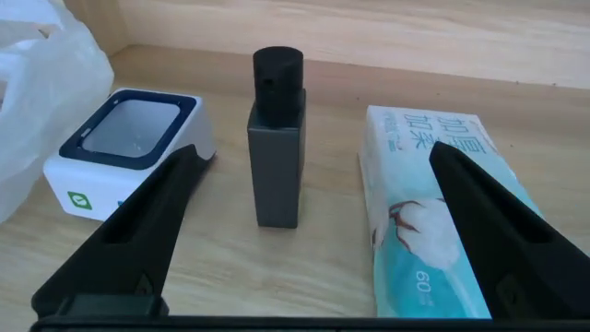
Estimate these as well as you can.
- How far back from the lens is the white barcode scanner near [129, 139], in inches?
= 10.0
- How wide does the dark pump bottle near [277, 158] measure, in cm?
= 3.3
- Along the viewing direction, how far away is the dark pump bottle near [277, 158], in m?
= 0.191
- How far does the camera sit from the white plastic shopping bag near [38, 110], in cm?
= 22.8
